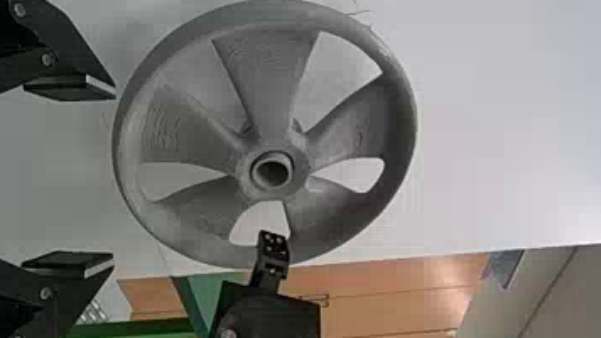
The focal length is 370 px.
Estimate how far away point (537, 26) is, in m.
0.370
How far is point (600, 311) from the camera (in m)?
1.744
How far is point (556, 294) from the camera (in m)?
1.977
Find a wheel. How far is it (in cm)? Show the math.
Location: (269, 80)
Endpoints: (113, 134), (416, 134)
Size in pixels = 416 - 113 = 303 px
Real size ≈ 26.4 cm
Distance from the camera = focal length * real size / size in pixels = 370 * 26.4 / 303 = 32.2 cm
